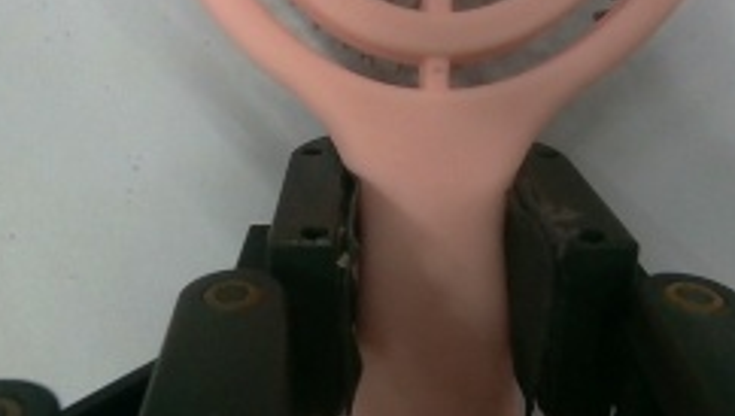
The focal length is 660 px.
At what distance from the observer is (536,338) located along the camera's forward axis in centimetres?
7.3

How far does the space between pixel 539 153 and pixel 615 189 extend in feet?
0.11

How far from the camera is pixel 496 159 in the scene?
0.243 ft

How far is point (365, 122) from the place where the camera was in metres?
0.07

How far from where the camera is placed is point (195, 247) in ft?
0.36

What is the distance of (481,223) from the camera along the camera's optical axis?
0.08 metres

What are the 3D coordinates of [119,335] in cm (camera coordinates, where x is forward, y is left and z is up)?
(11.2, 4.1, -2.1)

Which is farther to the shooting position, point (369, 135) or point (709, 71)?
point (709, 71)

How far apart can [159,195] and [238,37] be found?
0.161 ft

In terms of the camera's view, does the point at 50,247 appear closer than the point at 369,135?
No

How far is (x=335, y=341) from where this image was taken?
0.232 feet

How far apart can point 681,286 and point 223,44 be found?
3.07 inches

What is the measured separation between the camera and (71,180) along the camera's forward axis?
0.11 meters

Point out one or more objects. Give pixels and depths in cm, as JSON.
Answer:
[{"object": "handle", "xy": [432, 250], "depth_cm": 7.5}]

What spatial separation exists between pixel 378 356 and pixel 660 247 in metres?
0.06

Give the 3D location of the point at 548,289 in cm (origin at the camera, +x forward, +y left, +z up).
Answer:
(6.9, -1.9, -0.8)

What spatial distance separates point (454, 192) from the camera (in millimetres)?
74
